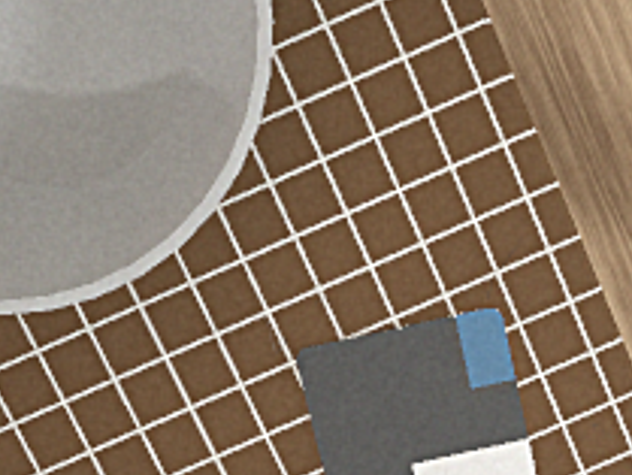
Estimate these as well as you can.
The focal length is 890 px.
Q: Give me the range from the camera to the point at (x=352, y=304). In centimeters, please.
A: 22.9 cm
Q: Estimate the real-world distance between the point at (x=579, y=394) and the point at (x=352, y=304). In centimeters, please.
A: 6.3 cm
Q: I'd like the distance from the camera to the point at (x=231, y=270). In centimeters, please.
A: 23.4 cm
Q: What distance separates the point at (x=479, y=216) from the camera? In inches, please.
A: 8.8 in
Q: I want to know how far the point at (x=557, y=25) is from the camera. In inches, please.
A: 39.3 in
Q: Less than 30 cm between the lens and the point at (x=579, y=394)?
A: yes
